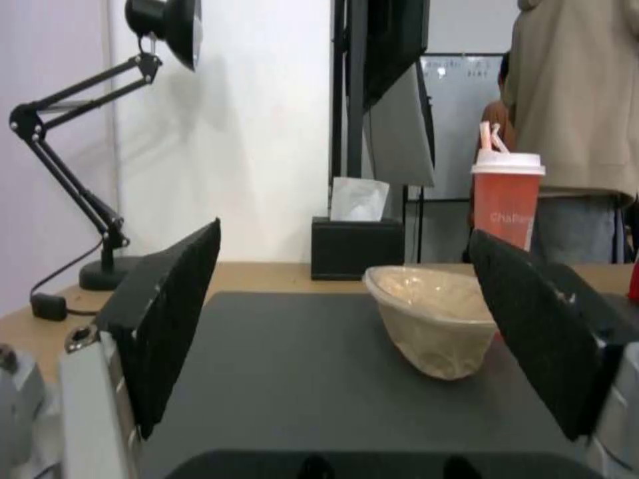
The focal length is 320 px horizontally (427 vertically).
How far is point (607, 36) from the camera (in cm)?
92.0
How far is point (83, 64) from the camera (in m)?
0.756
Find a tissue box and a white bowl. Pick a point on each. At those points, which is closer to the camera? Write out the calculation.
Tissue box: pixel (345, 247), depth: about 67.5 cm
White bowl: pixel (429, 334), depth: about 31.1 cm
Comparison: 31.1 < 67.5
Answer: white bowl
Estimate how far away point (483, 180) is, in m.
0.421
